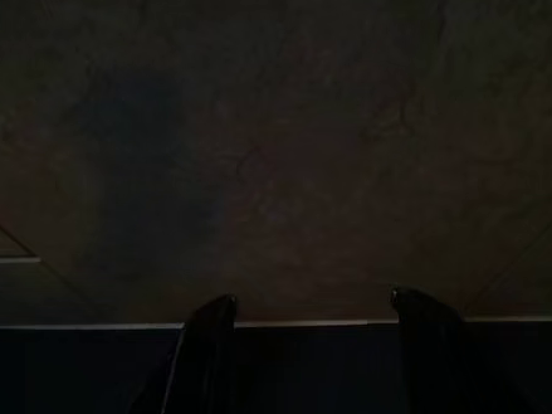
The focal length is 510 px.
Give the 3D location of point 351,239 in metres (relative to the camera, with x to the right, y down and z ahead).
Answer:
(0.068, 0.030, 0.463)

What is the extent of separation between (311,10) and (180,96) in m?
0.091

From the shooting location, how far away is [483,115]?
310 millimetres

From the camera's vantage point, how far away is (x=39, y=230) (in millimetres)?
447

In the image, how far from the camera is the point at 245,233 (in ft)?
1.488

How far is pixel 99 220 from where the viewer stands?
1.408 feet

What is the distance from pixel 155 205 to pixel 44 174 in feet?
0.274

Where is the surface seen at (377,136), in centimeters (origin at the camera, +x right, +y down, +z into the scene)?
(6.5, -4.5, 32.8)

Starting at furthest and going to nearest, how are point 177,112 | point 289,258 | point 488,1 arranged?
point 289,258 → point 177,112 → point 488,1

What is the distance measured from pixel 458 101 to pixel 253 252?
25.4 centimetres

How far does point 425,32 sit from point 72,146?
0.745 feet

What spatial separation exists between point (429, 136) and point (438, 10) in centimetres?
9.9

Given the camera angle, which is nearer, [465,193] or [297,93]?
[297,93]

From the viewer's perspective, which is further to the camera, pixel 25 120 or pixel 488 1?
pixel 25 120

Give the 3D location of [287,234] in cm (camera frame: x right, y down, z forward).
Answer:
(1.0, 2.5, 45.6)

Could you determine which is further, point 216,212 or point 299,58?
point 216,212

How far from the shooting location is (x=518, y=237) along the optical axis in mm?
459

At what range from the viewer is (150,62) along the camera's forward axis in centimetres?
27.0

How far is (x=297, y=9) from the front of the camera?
9.54 inches

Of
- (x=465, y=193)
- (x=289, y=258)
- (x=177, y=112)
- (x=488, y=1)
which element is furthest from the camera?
(x=289, y=258)

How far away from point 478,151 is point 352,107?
0.331 ft

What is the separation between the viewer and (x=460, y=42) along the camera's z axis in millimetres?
260

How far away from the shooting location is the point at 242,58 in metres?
0.268
